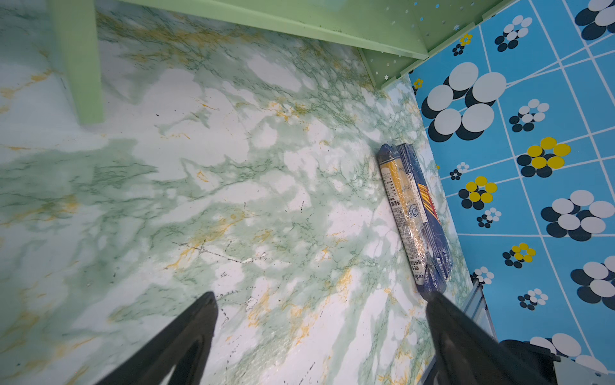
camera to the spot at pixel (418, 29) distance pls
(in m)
~0.424 m
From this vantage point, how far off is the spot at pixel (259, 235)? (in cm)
~22.6 cm
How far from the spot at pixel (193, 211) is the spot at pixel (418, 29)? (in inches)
~19.4 in
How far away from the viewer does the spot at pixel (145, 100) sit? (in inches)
~7.4 in
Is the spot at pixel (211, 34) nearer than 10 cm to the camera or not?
no
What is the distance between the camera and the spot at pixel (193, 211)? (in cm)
~19.0 cm
